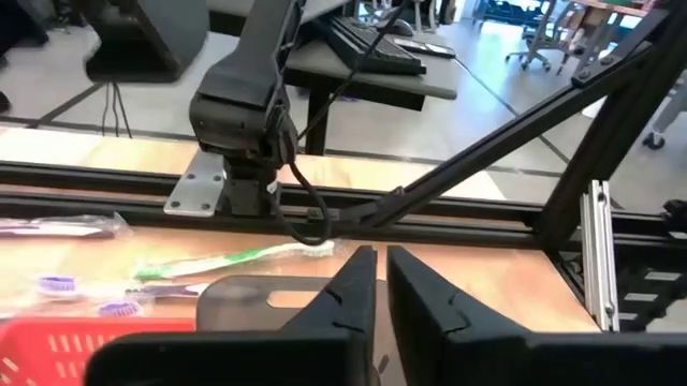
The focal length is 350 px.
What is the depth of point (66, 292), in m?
0.287
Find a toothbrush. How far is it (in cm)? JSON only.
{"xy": [173, 269], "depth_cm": 32.1}
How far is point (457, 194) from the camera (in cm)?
49.1
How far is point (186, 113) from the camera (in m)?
2.423
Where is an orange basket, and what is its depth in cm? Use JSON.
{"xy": [48, 344], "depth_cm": 21.5}
